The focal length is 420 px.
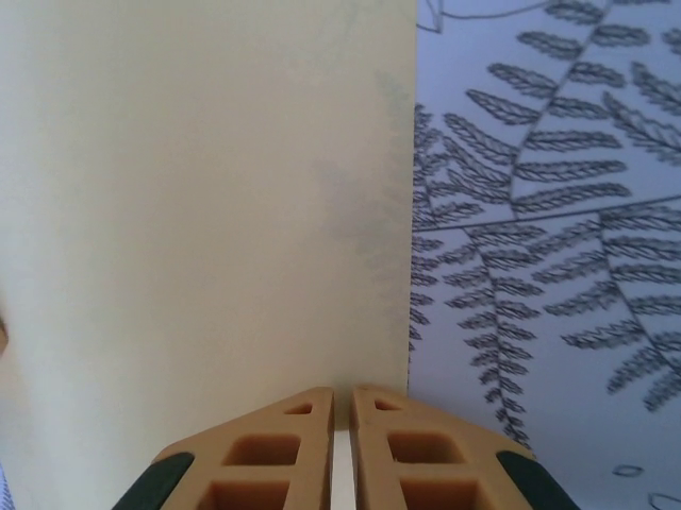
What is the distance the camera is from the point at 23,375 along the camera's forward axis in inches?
5.89

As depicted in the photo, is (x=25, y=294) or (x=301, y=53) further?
(x=25, y=294)

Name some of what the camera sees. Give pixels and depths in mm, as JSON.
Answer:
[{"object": "paper", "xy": [203, 213], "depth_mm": 95}]

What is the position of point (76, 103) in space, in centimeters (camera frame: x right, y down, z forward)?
(-6.6, -3.7, 10.3)

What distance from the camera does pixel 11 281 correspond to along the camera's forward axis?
0.136 m

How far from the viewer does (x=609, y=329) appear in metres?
0.069

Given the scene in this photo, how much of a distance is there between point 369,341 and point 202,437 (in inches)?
1.42

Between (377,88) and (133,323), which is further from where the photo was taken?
(133,323)

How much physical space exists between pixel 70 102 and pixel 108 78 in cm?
1.5

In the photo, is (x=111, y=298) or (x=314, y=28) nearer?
(x=314, y=28)

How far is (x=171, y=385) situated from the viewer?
117 mm

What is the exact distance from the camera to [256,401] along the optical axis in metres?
0.104

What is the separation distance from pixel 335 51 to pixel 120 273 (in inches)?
3.20

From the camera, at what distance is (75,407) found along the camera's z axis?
14.1 centimetres

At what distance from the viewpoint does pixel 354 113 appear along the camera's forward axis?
0.076 m

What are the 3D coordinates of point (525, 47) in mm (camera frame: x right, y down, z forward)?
(28, -31, 63)

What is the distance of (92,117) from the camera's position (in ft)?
0.333

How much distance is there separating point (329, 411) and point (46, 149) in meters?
0.102
